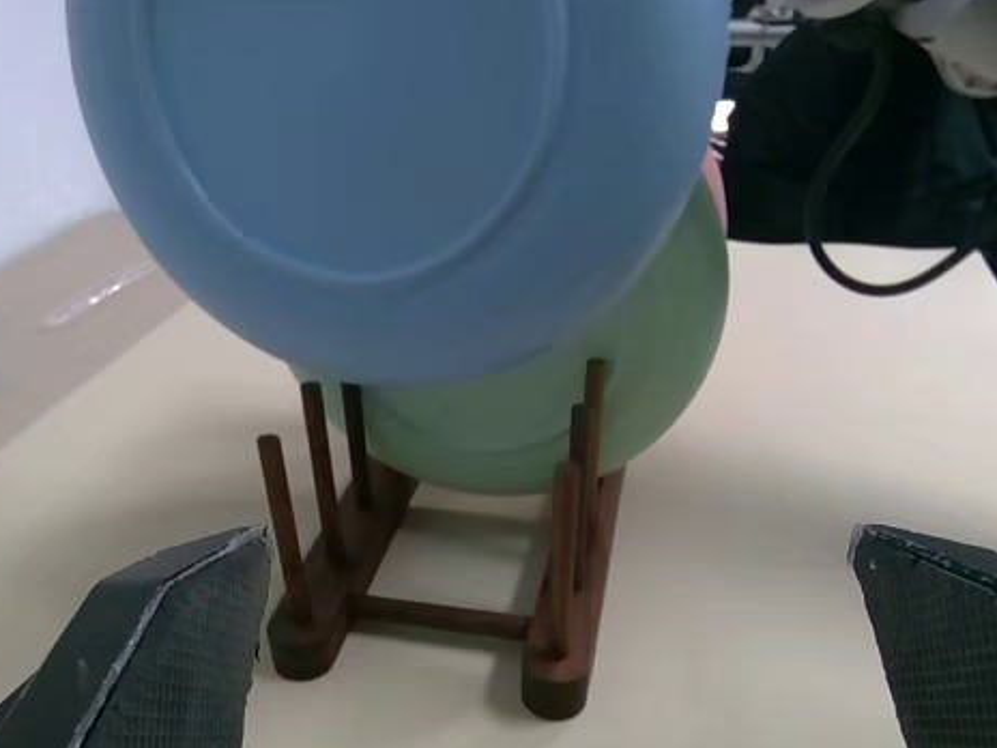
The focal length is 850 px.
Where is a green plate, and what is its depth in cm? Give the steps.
Location: (490, 435)
Opposite edges: (414, 476), (726, 282)
Apparent size = √((726 - 414)² + (476 - 282)²) = 367 px
Real size ≈ 14.8 cm
Distance = focal length × real size / apparent size = 850 × 14.8 / 367 = 34.3 cm
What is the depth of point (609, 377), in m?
0.317
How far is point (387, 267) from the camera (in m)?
0.224
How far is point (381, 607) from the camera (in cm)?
32.5
